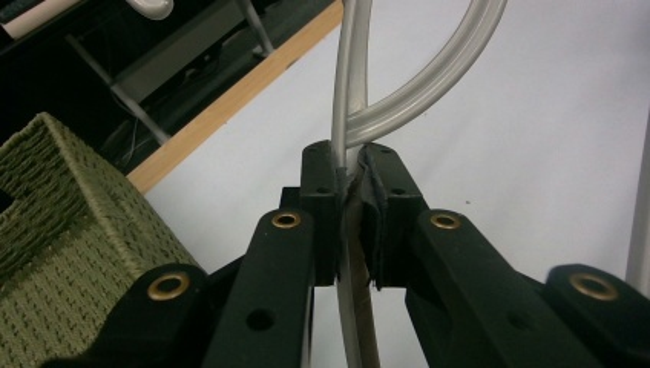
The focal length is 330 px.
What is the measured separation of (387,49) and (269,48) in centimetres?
157.8

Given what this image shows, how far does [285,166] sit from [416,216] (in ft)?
0.948

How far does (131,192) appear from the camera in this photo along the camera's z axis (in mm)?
343

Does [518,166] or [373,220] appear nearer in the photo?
[373,220]

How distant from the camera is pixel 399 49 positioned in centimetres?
42.9

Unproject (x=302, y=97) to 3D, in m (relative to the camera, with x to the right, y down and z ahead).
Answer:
(-0.029, -0.113, 0.432)

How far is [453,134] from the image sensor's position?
319 mm

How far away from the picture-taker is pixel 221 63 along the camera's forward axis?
2.046m

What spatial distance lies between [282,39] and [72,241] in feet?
5.990

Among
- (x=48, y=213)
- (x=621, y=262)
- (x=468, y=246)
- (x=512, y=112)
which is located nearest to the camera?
(x=468, y=246)

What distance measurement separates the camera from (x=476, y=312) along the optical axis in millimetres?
53

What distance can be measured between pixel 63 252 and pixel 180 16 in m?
1.540

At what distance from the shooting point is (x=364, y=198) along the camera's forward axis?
0.095 metres

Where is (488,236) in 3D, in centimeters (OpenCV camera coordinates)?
(12.2, 3.9, 24.8)

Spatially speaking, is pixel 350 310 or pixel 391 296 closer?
pixel 350 310

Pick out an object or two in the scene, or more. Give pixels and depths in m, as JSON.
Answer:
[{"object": "grey rod", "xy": [342, 98], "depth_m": 0.098}]

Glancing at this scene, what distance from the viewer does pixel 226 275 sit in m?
0.072

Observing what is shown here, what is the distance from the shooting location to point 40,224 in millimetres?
373
